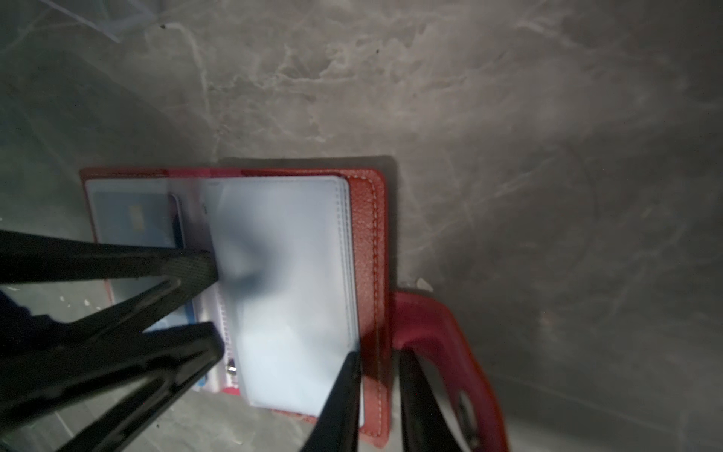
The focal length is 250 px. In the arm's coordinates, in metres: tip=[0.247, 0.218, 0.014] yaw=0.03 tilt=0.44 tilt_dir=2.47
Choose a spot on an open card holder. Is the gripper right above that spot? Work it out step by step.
Open card holder: pixel (368, 234)
Where the gripper would land: (375, 359)
Error right in the image ≈ -0.003 m
Error up in the image ≈ 0.045 m
Image right, in the arm's axes = (cos(yaw), sin(yaw)) = (cos(0.03), sin(0.03)) = (1.000, 0.030)
Image up, in the arm's axes = (-sin(yaw), cos(yaw)) = (-0.030, 1.000)
Move = error right * image right + error up * image up = -0.003 * (1.000, 0.030) + 0.045 * (-0.030, 1.000) = (-0.004, 0.045) m
New position = tip + move = (0.247, 0.218) + (-0.004, 0.045) = (0.243, 0.263) m
Length of the move = sqrt((-0.004)^2 + 0.045^2) = 0.045 m
Lined up (within 0.02 m)? 0.045 >= 0.02, so no
